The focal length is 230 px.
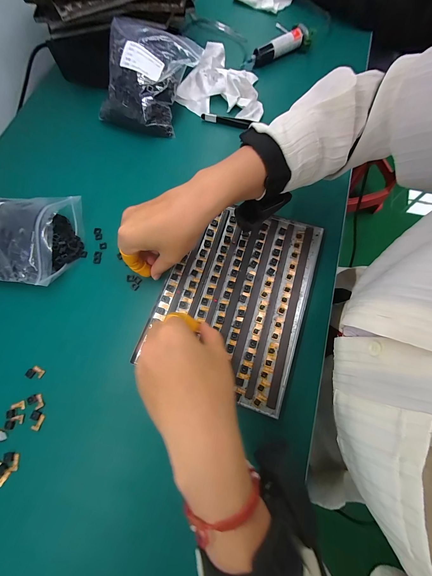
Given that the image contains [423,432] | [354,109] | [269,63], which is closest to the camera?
[423,432]

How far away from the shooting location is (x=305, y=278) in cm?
30.7

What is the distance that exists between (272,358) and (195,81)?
493mm

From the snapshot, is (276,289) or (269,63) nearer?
(276,289)

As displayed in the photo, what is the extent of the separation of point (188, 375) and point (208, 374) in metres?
0.016

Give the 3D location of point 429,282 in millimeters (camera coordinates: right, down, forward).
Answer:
(150, -4, 165)

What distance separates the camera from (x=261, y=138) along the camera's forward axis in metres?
0.222

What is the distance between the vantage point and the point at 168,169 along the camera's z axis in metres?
0.427

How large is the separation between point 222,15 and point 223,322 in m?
0.669

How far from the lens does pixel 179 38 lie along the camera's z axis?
372mm

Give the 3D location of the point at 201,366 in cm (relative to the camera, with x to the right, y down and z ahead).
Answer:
(-1.1, 5.9, 17.5)

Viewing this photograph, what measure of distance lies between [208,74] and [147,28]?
109 millimetres

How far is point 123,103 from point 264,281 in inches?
13.89

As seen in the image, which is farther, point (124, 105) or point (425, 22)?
point (425, 22)

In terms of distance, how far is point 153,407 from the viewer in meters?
0.175

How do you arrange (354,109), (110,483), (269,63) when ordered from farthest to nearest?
(269,63)
(110,483)
(354,109)

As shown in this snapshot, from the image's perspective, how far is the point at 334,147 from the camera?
0.747 feet

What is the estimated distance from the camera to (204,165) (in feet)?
1.382

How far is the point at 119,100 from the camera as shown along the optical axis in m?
0.366

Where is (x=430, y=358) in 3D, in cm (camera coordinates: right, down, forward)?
(14.8, 4.9, 16.1)

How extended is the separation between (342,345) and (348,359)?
0.57 inches

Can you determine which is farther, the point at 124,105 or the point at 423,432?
the point at 124,105

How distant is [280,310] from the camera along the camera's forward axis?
292mm
